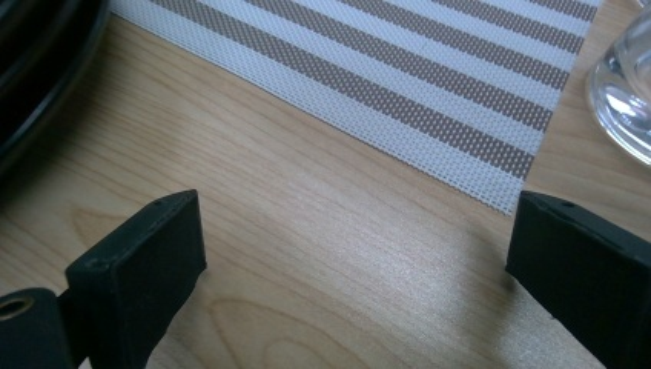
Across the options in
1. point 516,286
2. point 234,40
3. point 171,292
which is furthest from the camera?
point 234,40

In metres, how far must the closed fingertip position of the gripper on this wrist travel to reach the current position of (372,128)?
0.030

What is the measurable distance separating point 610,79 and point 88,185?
0.192 metres

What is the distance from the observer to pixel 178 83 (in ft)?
0.436

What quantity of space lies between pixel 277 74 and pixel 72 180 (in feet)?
0.271

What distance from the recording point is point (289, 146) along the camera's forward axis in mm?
119

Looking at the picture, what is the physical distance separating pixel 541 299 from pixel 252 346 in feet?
0.241

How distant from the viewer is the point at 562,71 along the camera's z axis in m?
0.133

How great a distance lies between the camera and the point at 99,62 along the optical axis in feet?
0.454

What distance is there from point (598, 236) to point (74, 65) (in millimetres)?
150

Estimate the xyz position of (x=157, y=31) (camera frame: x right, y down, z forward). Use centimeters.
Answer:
(-7.3, -6.7, 14.6)

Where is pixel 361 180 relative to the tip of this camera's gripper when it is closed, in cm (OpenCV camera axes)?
(0.4, -0.8, 0.1)

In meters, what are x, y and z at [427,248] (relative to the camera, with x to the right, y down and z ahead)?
(0.032, 0.020, 0.103)

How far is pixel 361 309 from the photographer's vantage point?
0.095 metres

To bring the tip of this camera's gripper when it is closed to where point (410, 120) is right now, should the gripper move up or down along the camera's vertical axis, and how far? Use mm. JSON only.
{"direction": "up", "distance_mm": 30}

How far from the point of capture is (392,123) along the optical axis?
12.3 centimetres

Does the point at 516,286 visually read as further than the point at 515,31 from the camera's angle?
No

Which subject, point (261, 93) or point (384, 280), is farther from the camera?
point (261, 93)

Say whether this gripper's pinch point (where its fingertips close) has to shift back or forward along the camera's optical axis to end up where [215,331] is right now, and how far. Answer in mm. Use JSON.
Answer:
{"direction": "back", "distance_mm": 19}

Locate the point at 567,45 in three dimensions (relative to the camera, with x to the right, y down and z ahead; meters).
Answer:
(0.102, -0.058, 0.139)

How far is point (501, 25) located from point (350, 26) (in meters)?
0.066

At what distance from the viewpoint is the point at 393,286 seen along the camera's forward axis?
0.322ft

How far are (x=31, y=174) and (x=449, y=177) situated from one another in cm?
14.5

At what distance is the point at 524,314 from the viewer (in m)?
0.094

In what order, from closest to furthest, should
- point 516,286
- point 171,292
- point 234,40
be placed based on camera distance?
point 171,292 < point 516,286 < point 234,40

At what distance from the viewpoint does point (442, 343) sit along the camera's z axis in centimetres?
9.1

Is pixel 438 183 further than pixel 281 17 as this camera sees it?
No
